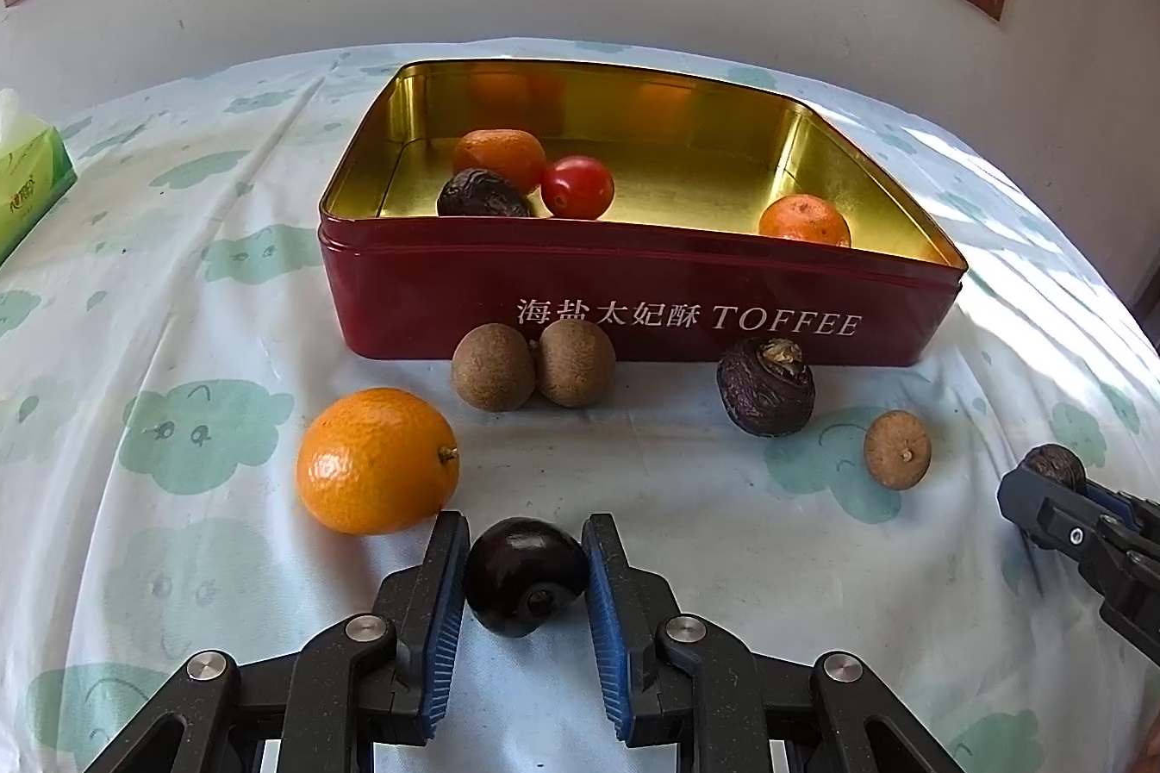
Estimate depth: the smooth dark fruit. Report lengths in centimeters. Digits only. 10.5
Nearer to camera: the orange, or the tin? orange
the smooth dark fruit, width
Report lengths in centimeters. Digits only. 2.7
